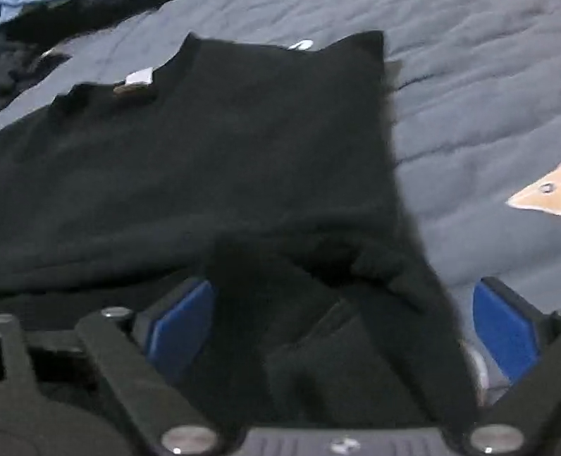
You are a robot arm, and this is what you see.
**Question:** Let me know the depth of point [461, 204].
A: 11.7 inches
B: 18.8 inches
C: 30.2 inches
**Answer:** A: 11.7 inches

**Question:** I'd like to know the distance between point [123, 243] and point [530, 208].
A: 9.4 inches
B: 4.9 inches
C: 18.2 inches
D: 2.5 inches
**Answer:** A: 9.4 inches

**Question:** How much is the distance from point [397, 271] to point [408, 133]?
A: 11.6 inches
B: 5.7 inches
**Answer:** B: 5.7 inches

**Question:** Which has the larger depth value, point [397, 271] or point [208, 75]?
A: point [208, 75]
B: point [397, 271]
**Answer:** A: point [208, 75]

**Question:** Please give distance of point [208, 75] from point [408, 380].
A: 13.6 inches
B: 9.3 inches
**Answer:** A: 13.6 inches

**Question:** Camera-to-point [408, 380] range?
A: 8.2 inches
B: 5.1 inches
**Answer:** A: 8.2 inches

